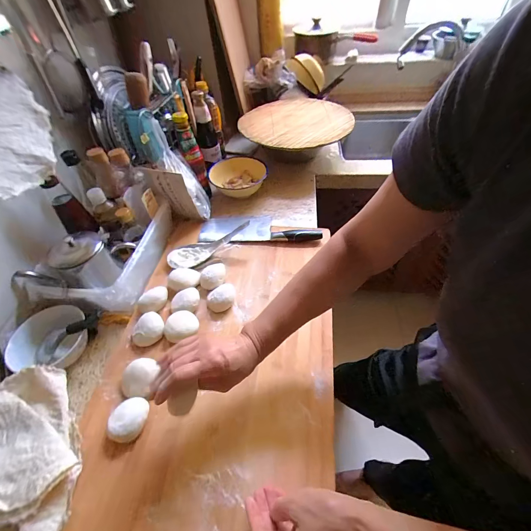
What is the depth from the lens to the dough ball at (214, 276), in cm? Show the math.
Opposite edges: (212, 263), (212, 289)
Physical span across the view ~ 5.7 cm
Span in pixels = 289 - 263 = 26 px
Focal length ~ 280 px
Distance from the camera = focal length * physical span / span in pixels = 280 * 5.7 / 26 = 61.4 cm
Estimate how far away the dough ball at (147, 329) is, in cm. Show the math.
Opposite edges: (147, 312), (147, 347)
Physical span across the view ~ 6.7 cm
Span in pixels = 347 - 312 = 35 px
Distance from the camera = focal length * physical span / span in pixels = 280 * 6.7 / 35 = 53.6 cm
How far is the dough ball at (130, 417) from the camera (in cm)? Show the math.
Opposite edges: (127, 398), (127, 443)
Physical span across the view ~ 7.0 cm
Span in pixels = 443 - 398 = 45 px
Distance from the camera = focal length * physical span / span in pixels = 280 * 7.0 / 45 = 43.6 cm
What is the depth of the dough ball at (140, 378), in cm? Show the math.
Opposite edges: (143, 357), (143, 398)
Physical span across the view ~ 7.0 cm
Span in pixels = 398 - 357 = 41 px
Distance from the camera = focal length * physical span / span in pixels = 280 * 7.0 / 41 = 47.8 cm
